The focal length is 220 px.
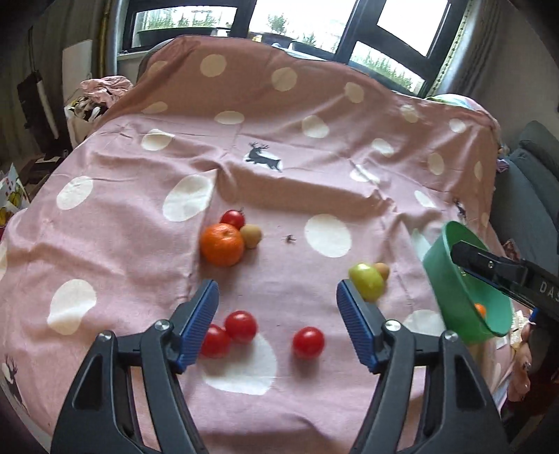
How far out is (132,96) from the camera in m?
0.365

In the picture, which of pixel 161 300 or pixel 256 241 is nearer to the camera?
pixel 161 300

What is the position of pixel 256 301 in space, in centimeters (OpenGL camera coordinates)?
(-2.3, -7.0, -19.5)

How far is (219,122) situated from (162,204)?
0.911ft

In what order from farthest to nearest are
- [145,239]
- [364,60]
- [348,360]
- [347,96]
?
[364,60] > [347,96] > [145,239] > [348,360]

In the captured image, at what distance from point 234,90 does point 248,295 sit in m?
0.481

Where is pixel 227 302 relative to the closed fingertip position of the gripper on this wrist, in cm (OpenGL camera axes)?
(-4.9, -3.4, -5.6)

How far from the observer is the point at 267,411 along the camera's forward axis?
4.23 inches

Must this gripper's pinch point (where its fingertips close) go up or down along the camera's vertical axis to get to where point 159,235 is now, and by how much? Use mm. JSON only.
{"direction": "up", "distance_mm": 27}

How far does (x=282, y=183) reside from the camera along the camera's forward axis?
28.2cm

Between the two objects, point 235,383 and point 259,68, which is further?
point 259,68

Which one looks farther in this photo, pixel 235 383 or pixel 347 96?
pixel 347 96

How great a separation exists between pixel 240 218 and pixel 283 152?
0.679 ft

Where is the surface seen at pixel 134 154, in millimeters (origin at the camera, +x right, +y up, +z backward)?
(-240, 122, -278)

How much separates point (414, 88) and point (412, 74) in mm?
129

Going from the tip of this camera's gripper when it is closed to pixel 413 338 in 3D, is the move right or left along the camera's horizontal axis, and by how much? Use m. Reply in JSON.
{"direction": "right", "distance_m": 0.051}

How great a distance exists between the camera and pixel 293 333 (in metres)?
0.181

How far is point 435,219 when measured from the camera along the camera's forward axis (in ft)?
1.267

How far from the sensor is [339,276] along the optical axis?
0.237 metres

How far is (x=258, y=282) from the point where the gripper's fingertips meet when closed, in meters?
0.084

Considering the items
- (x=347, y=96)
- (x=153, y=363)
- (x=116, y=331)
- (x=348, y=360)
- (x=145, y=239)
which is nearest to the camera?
(x=153, y=363)

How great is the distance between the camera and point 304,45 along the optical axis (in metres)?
0.885

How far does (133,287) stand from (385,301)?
26.6cm

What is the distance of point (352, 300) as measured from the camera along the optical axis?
9.4cm

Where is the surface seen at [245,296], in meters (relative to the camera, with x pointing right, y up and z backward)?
(-0.033, -0.064, -0.196)

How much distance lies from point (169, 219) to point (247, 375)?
17.2 centimetres

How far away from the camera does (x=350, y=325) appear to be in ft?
0.296
